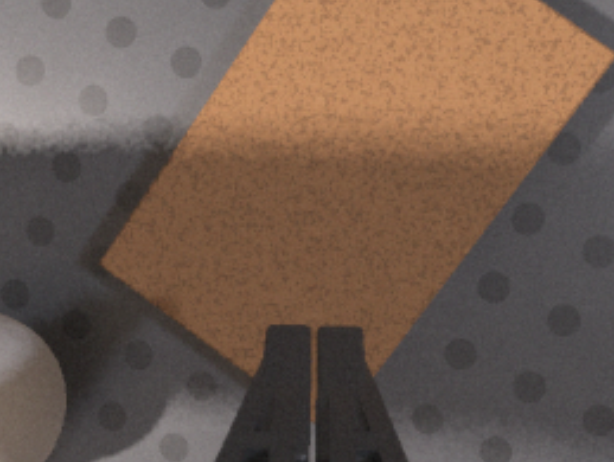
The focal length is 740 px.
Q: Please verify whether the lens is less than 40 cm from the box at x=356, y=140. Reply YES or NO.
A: YES.
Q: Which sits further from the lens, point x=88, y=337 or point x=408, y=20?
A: Point x=88, y=337.
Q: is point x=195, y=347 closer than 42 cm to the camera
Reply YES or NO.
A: YES.
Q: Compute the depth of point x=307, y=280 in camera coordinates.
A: Approx. 19.6 cm.
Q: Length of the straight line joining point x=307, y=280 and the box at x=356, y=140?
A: Approx. 3.9 cm.
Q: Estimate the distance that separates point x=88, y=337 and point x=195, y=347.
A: Approx. 3.4 cm.
